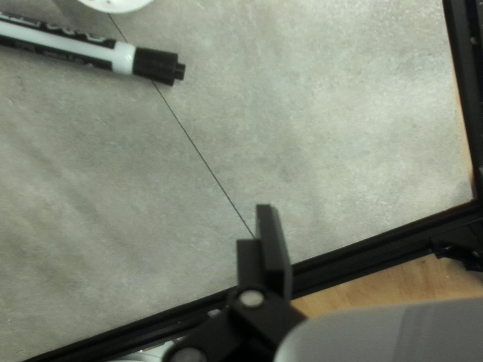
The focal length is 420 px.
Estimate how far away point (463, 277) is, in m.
0.355
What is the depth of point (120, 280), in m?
0.347
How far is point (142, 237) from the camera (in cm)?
31.8
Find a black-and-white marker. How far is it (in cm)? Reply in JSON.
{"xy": [60, 39], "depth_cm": 21.5}
